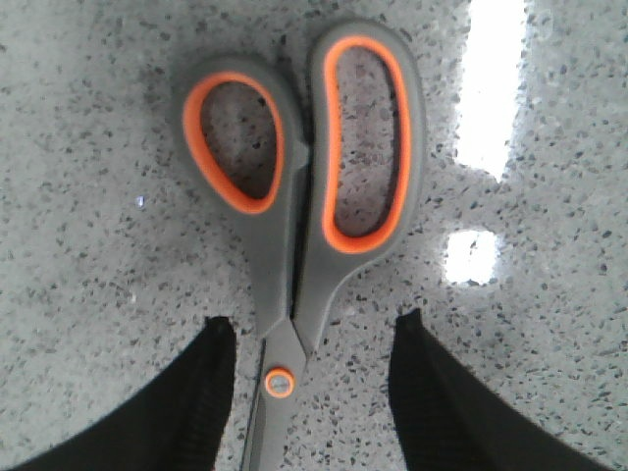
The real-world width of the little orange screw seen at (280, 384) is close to 0.011m.
